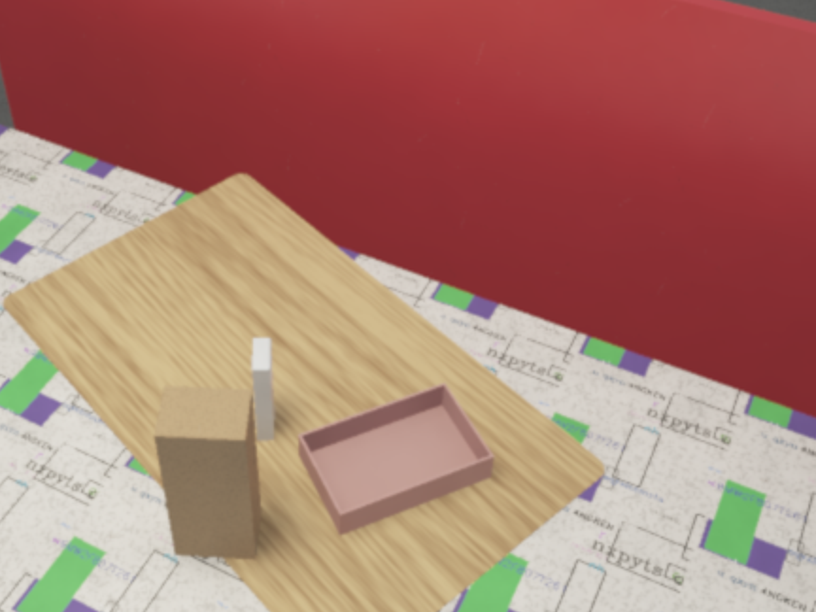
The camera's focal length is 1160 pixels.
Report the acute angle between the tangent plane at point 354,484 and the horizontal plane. 0°
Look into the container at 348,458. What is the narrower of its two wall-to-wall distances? 9.6 centimetres
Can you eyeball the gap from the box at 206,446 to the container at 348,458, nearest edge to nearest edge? 5.8 centimetres
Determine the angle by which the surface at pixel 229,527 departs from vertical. 0°
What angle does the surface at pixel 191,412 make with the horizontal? 0°
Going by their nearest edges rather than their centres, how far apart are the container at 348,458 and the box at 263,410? 3.2 centimetres
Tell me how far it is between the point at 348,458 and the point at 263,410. 9.9 centimetres
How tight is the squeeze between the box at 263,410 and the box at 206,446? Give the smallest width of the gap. 8.2 centimetres
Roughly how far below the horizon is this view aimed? 47°
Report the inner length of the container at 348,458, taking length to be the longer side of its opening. 15.9 centimetres
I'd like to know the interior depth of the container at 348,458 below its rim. 3.3 centimetres
